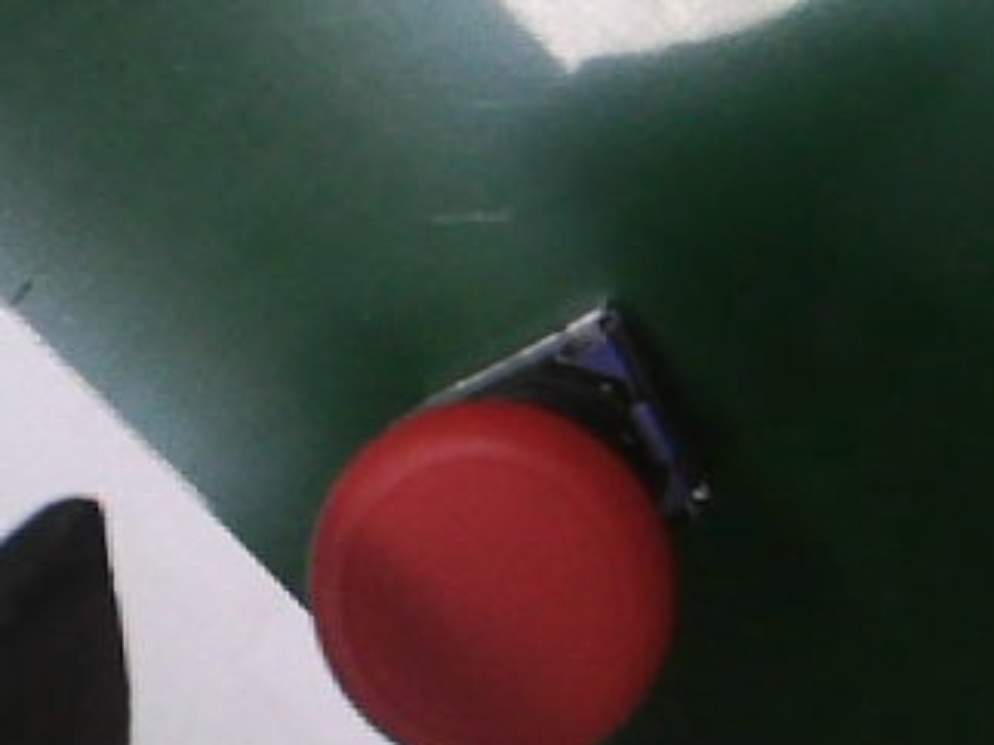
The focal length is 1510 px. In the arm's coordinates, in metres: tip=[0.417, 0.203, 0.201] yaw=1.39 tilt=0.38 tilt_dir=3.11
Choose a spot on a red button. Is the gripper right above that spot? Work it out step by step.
Red button: pixel (493, 567)
Spot straight below the gripper: (604, 554)
Gap right in the image ≈ -0.010 m
Gap up in the image ≈ -0.002 m
Image right, in the arm's axes = (cos(yaw), sin(yaw)) = (cos(1.39), sin(1.39)) = (0.180, 0.984)
Image up, in the arm's axes = (-sin(yaw), cos(yaw)) = (-0.984, 0.180)
Move = gap right × image right + gap up × image up = -0.010 × (0.180, 0.984) + (-0.002) × (-0.984, 0.180) = (0.000, -0.010) m
New position = tip + move = (0.417, 0.203) + (0.000, -0.010) = (0.417, 0.193) m
Distance to move = √(0.000² + (-0.010)²) = 0.010 m
Lined up (within 0.02 m)? 0.010 < 0.02, so yes
